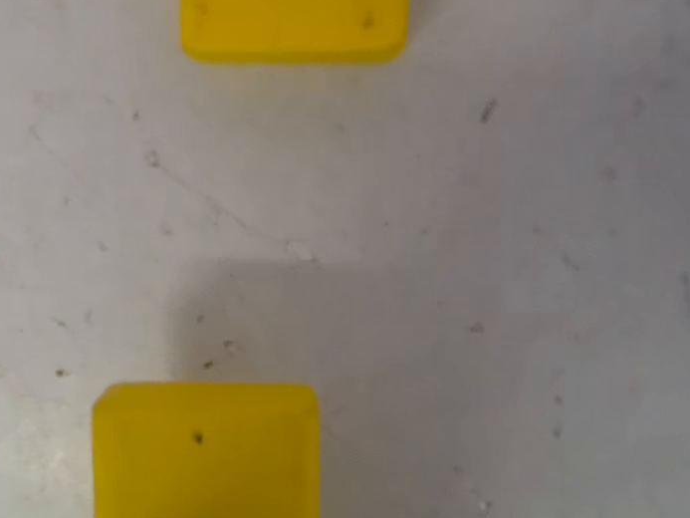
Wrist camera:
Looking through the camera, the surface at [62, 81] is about 10.4cm away.
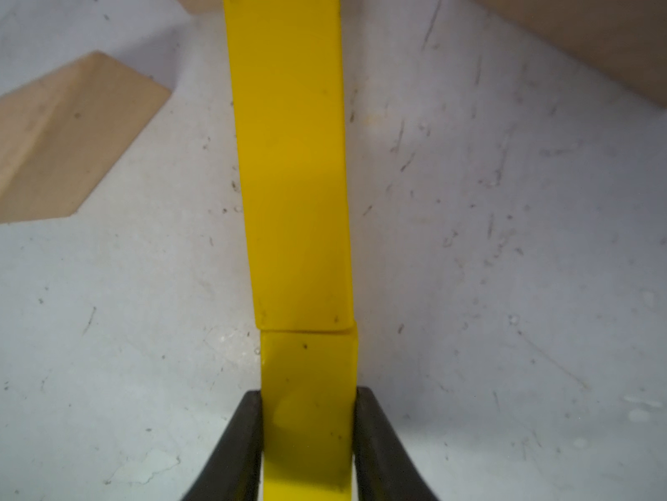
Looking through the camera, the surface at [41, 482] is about 11.8cm away.
